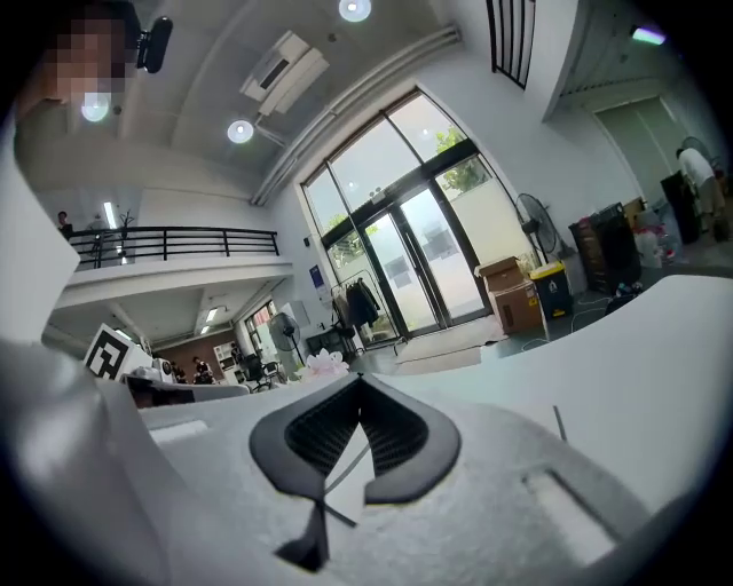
distance camera the spot at <469, 337>
A) 1.19 m B) 2.07 m C) 3.62 m
B)
Give the depth of the spot at <263, 246> relative to the camera.
A) 4.06 m B) 1.42 m C) 2.40 m D) 0.84 m
A)
I need to know which of the spot at <247, 362> and the spot at <489, 297> is farther from the camera.
A) the spot at <247, 362> B) the spot at <489, 297>
A)
Work out how far the spot at <263, 246> is from the spot at <469, 279>.
A) 1.71 m B) 4.59 m C) 2.80 m D) 7.51 m
B)
Estimate the camera's range to the spot at <469, 279>.
A) 0.68 m B) 1.30 m C) 2.50 m
C)
